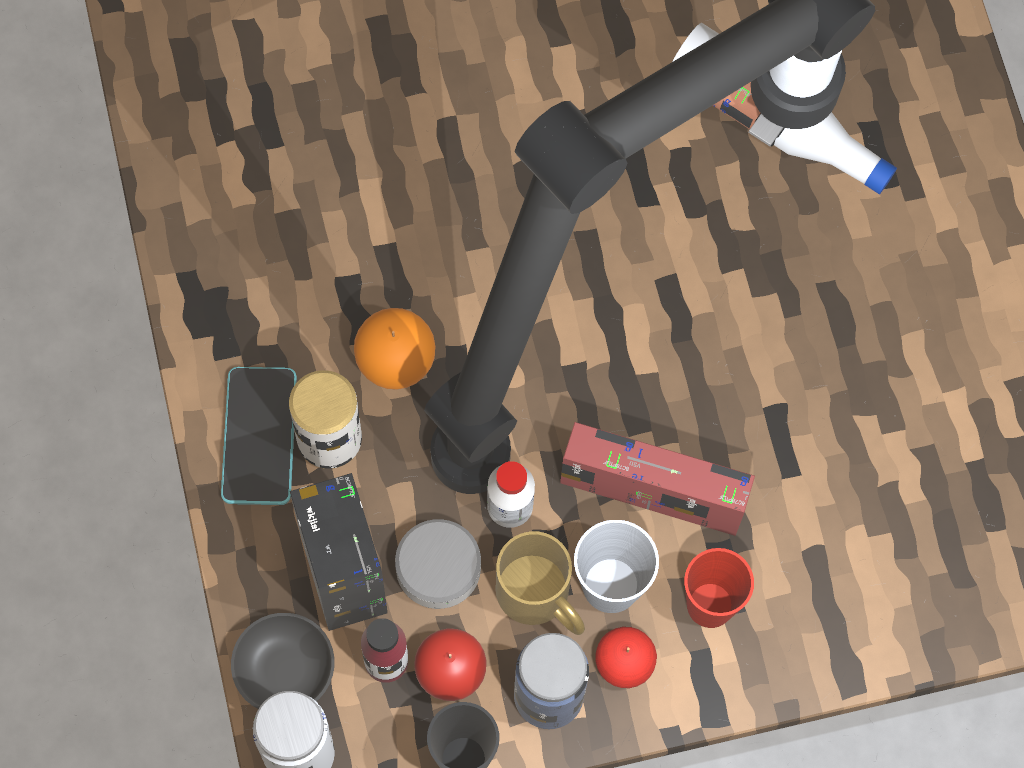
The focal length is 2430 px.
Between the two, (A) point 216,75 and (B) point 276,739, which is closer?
(B) point 276,739

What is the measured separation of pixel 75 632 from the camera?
3.262 metres

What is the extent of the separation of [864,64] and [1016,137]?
18.0 centimetres

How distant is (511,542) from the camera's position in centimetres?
236.4

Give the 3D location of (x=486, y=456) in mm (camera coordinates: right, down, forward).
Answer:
(-25, 72, 2420)

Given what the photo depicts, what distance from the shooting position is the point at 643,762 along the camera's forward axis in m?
3.218

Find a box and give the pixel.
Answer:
(340,551)

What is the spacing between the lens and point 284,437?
8.118 ft

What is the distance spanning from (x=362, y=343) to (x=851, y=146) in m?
0.529

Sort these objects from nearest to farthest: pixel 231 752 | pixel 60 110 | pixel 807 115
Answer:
pixel 807 115 < pixel 231 752 < pixel 60 110

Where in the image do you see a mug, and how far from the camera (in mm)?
[536,581], 2434 mm

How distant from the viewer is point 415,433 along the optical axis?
2.487m

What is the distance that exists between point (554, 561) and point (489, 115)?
50.0 cm

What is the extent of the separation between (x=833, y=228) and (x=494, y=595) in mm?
535

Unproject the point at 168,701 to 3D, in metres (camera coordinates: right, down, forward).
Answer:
(-0.456, 0.422, 3.234)

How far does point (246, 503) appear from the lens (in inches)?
96.64

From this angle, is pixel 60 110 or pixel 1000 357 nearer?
pixel 1000 357

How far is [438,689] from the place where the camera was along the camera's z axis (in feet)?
7.712

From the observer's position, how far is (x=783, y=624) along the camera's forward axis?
7.965 feet
